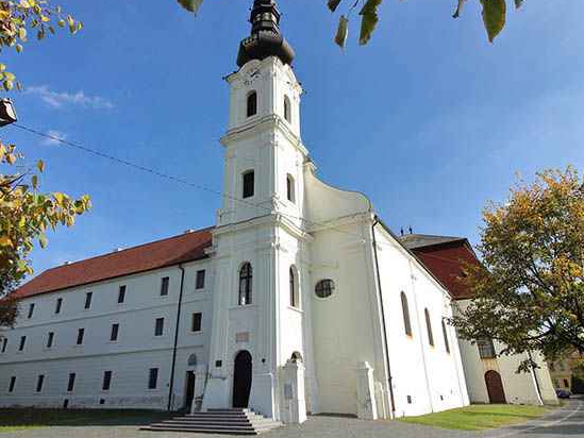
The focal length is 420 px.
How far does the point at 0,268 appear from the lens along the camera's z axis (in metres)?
3.62

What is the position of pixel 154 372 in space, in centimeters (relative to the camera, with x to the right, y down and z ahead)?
(-872, 969, 2683)

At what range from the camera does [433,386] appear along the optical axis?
25.1m

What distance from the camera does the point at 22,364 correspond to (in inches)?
1300

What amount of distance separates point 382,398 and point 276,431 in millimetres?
5664

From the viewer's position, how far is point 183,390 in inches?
998

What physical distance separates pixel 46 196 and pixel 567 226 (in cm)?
1115

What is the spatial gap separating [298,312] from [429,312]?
1263 cm

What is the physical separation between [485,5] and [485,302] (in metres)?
11.5

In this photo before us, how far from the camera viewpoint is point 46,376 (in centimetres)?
3120

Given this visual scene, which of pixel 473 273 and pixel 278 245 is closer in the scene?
pixel 473 273

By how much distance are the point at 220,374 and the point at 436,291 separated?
20.8 meters

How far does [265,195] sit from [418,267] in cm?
1324

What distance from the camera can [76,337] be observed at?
31.3 m

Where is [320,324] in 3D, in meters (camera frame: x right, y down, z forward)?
(1.41, 5.34, 21.83)

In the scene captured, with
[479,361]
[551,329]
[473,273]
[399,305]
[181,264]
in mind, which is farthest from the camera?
[479,361]

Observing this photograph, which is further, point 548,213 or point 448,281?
point 448,281

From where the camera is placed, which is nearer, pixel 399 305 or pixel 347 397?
pixel 347 397

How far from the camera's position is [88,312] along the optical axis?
104 ft

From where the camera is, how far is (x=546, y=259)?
1090 centimetres

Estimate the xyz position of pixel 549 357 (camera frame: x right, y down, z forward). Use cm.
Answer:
(611, 329, 1058)

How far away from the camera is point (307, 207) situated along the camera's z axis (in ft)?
82.3

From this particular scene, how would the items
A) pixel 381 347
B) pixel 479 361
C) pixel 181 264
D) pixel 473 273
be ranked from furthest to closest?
1. pixel 479 361
2. pixel 181 264
3. pixel 381 347
4. pixel 473 273
